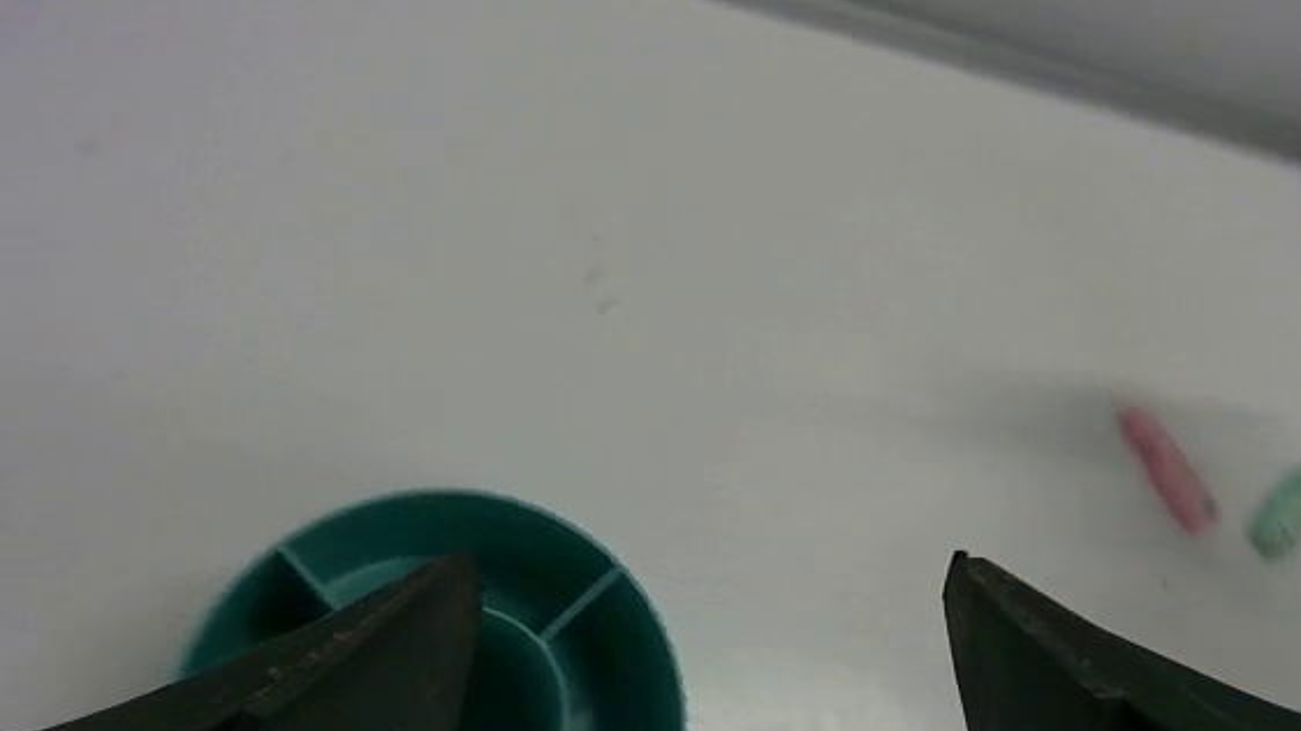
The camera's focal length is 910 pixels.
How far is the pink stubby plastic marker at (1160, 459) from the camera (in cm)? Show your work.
Real span ~ 8.7 cm
Opposite edges: (1126, 407), (1207, 528)
Apparent span = sqrt((1207 - 1126)**2 + (528 - 407)**2) = 146 px
Depth = focal length * real span / apparent span = 910 * 8.7 / 146 = 54.2 cm
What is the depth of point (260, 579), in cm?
27.6
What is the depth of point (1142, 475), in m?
0.545
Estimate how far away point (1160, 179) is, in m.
0.675
